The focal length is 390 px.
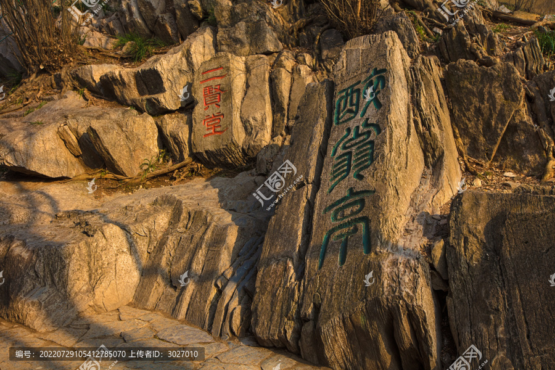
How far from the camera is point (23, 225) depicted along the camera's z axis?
17.1 ft

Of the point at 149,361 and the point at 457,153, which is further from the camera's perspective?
the point at 457,153

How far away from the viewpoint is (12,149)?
245 inches

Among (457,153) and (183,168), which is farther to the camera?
(183,168)

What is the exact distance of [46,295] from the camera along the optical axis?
4270 millimetres

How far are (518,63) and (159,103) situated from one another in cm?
596

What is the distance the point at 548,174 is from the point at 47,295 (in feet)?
18.9

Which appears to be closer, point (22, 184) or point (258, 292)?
point (258, 292)

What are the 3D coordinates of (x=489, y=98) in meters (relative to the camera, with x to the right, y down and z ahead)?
(2.67, -1.09, 4.90)

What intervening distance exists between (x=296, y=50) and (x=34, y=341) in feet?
21.8

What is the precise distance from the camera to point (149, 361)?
3445 millimetres

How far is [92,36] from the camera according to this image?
32.2 ft

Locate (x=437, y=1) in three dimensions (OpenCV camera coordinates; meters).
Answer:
(3.13, -3.59, 7.62)

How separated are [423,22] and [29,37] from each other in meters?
8.14

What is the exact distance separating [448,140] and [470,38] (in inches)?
88.5

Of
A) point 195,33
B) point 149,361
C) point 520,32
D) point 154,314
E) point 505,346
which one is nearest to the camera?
point 505,346

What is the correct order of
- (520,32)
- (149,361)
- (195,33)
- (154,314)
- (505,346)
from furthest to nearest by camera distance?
(195,33)
(520,32)
(154,314)
(149,361)
(505,346)

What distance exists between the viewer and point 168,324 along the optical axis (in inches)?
164

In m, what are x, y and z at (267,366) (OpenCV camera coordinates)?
(-0.08, 1.54, 3.31)

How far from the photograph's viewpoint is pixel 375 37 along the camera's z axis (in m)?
5.05

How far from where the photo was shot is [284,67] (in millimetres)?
7320

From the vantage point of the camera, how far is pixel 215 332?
13.0ft

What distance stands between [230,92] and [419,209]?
14.2ft
